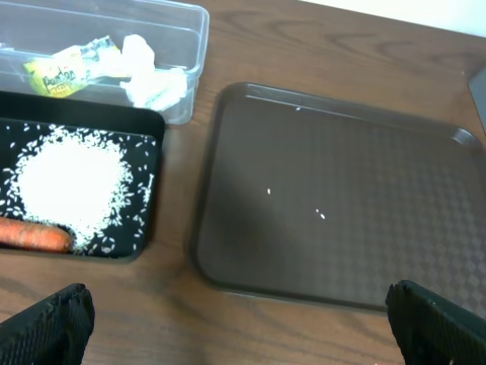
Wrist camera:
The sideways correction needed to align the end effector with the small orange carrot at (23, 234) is 0.216 m to the left.
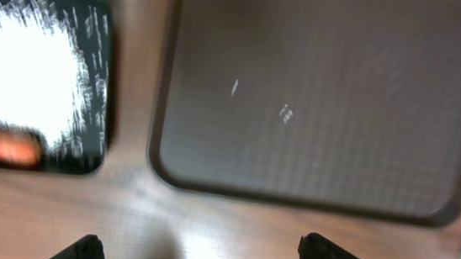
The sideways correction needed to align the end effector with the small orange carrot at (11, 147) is 0.203 m to the left.
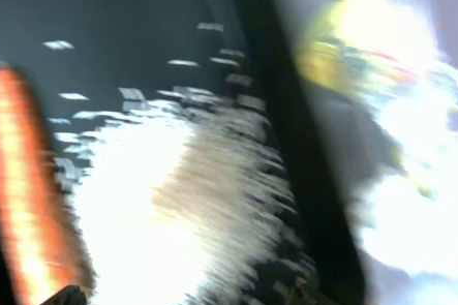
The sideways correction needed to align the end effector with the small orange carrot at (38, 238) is 0.069 m to the left.
